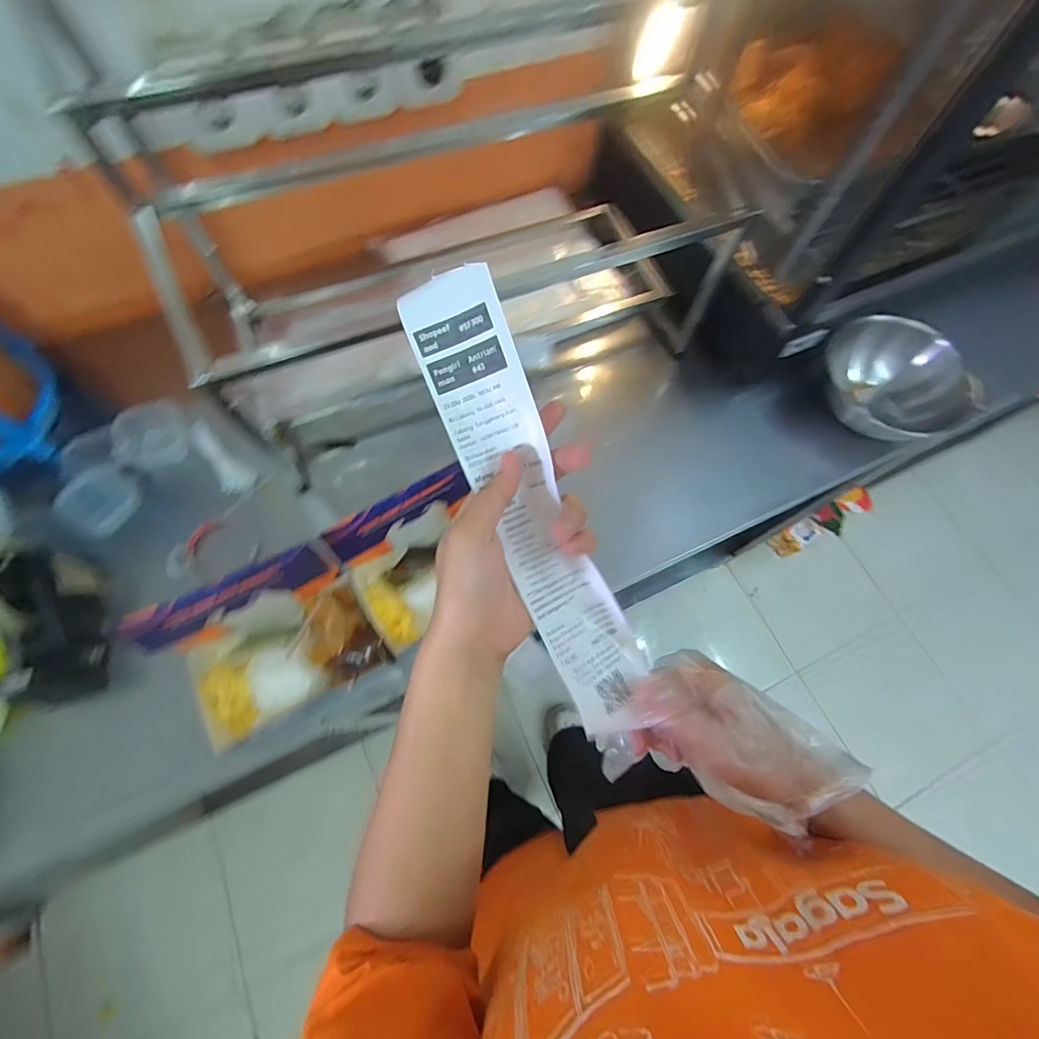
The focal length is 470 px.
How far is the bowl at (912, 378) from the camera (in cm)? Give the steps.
Endpoints: (824, 388), (982, 388)
True size ~ 22.0 cm
Size in the image = 982 - 824 = 158 px
Depth = focal length * true size / size in the image = 470 * 22.0 / 158 = 65.4 cm
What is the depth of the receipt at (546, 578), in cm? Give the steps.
Endpoints: (436, 276), (621, 734)
True size ~ 29.1 cm
Size in the image = sqrt((621 - 436)**2 + (734 - 276)**2) = 494 px
Depth = focal length * true size / size in the image = 470 * 29.1 / 494 = 27.7 cm
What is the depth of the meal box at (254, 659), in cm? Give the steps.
Endpoints: (139, 648), (323, 545)
True size ~ 20.8 cm
Size in the image = sqrt((323 - 139)**2 + (648 - 545)**2) = 211 px
Depth = focal length * true size / size in the image = 470 * 20.8 / 211 = 46.3 cm
